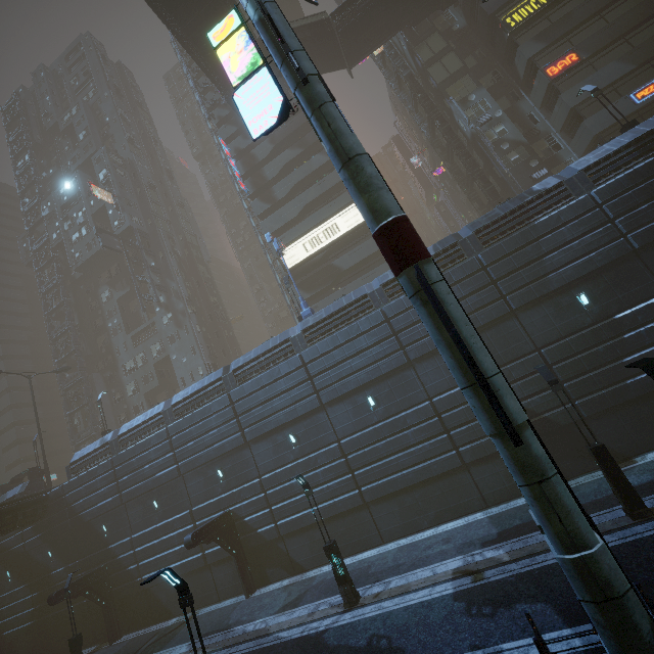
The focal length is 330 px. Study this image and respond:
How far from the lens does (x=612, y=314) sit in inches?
633

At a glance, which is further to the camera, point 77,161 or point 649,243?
point 77,161

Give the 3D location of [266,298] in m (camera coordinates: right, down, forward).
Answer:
(-12.71, -5.88, 68.38)

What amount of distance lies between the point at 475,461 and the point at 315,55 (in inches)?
1519

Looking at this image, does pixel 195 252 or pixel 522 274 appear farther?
pixel 195 252

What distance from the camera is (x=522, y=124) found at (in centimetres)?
3006

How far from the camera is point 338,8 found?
2908 cm

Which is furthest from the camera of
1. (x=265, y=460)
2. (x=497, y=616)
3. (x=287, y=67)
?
(x=265, y=460)

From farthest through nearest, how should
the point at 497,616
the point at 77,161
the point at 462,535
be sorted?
1. the point at 77,161
2. the point at 462,535
3. the point at 497,616

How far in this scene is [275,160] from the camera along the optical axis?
124ft

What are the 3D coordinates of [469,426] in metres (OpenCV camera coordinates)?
(7.53, 5.26, 17.27)

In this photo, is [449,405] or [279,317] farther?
[279,317]

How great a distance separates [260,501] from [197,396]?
28.4ft

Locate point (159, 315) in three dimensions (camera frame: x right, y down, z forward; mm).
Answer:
(-22848, -1607, 44719)

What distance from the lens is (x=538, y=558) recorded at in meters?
11.4

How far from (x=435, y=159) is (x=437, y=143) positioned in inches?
317

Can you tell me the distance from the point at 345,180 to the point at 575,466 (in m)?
17.4

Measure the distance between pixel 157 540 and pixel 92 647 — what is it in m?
9.95

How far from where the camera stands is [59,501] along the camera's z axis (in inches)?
1065

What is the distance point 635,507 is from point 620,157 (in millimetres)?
16761

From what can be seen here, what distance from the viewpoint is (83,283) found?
50.9m

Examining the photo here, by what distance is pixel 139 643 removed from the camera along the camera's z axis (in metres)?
20.7

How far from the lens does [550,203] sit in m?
17.6
